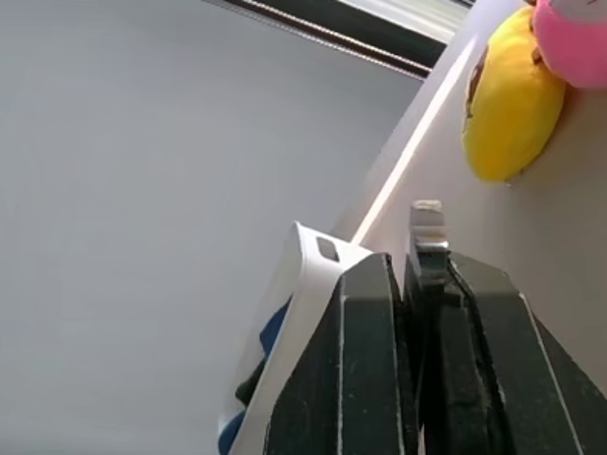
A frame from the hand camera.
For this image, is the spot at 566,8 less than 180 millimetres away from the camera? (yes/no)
No
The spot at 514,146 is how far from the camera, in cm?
Approximately 37.3 centimetres
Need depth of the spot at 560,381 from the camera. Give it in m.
Approximately 0.063 metres
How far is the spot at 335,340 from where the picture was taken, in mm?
Approximately 71 millimetres
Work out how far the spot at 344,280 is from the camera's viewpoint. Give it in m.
Approximately 0.083 metres
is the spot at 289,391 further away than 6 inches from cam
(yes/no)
No
